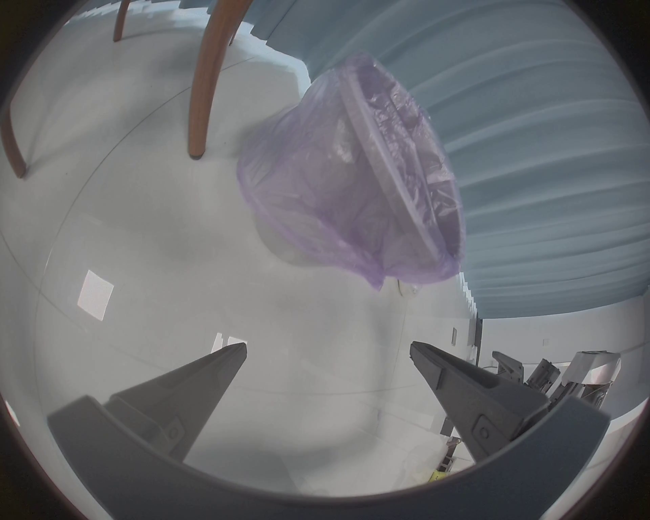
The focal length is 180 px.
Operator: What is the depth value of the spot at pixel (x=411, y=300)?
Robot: ~56.1 cm
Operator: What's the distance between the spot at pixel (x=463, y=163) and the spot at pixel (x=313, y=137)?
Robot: ~69.9 cm
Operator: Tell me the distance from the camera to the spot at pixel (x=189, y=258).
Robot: ~20.1 cm
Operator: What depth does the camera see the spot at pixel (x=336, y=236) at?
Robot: ~11.5 cm
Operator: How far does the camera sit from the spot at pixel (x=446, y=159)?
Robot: ~19.3 cm
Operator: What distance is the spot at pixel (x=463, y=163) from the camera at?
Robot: ~48.1 cm
